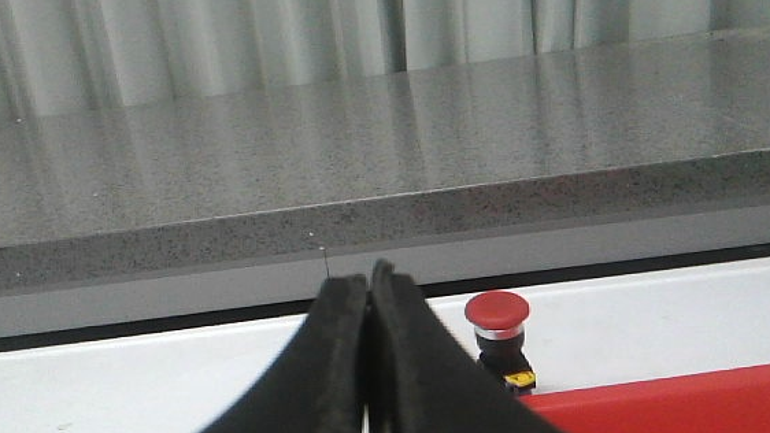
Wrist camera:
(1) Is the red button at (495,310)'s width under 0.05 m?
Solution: yes
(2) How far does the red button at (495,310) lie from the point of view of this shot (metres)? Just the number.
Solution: 0.403
